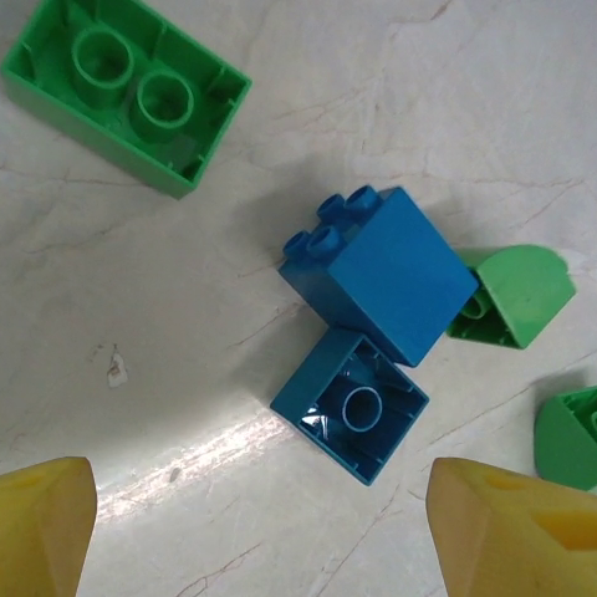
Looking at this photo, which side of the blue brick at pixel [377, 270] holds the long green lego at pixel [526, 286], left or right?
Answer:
Right.
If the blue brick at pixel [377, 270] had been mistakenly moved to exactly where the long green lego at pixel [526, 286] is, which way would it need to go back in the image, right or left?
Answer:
Left.
